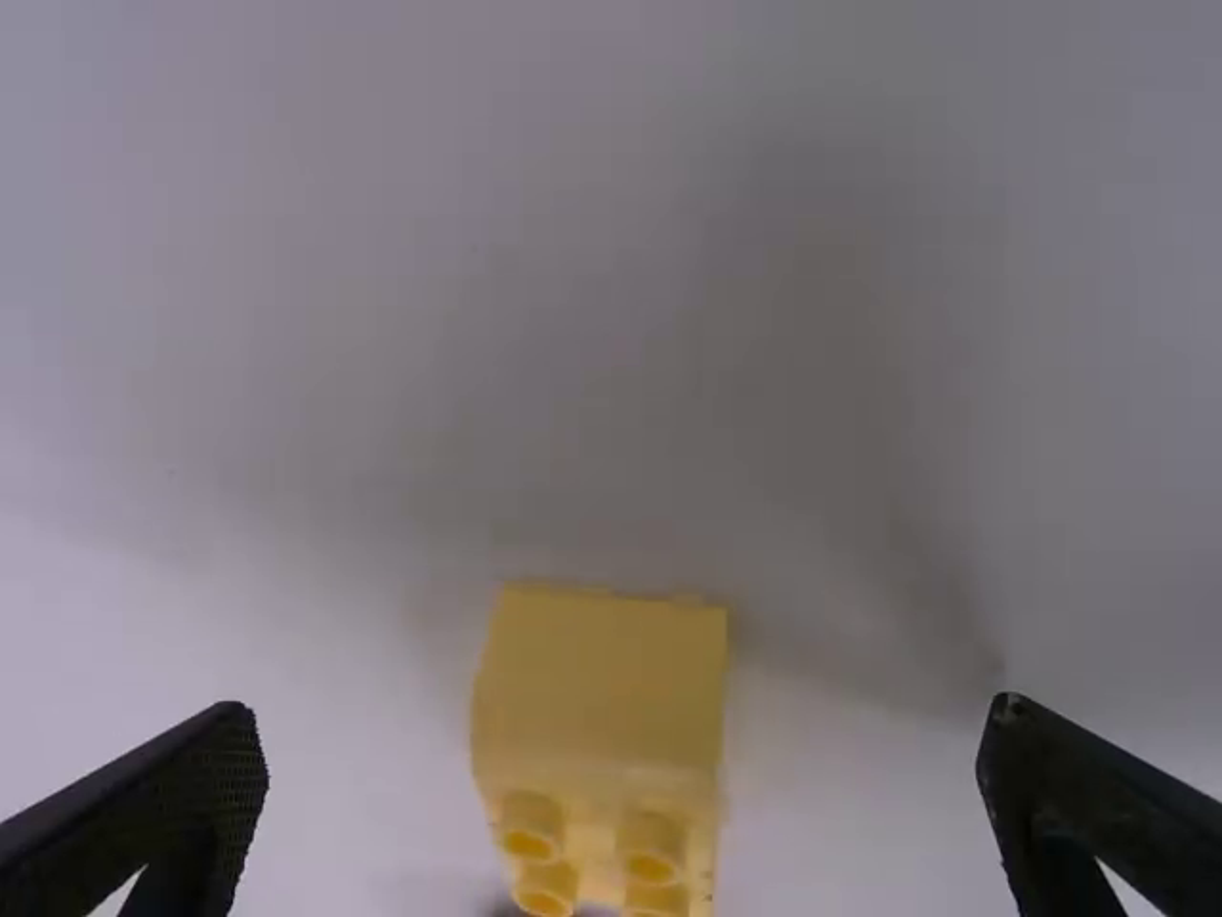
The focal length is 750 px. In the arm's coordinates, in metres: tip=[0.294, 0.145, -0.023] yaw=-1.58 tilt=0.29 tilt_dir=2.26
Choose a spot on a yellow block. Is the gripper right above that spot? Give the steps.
Yellow block: pixel (602, 669)
Spot straight below the gripper: (618, 741)
Gap right in the image ≈ -0.003 m
Gap up in the image ≈ 0.008 m
Image right, in the arm's axes = (cos(yaw), sin(yaw)) = (cos(-1.58), sin(-1.58)) = (-0.009, -1.000)
Image up, in the arm's axes = (-sin(yaw), cos(yaw)) = (1.000, -0.009)
Move = gap right * image right + gap up * image up = -0.003 * (-0.009, -1.000) + 0.008 * (1.000, -0.009) = (0.008, 0.003) m
Goal = tip + move = (0.294, 0.145) + (0.008, 0.003) = (0.302, 0.148) m
Length of the move = sqrt(0.008^2 + 0.003^2) = 0.009 m
Lined up (within 0.02 m)? 0.009 < 0.02, so yes
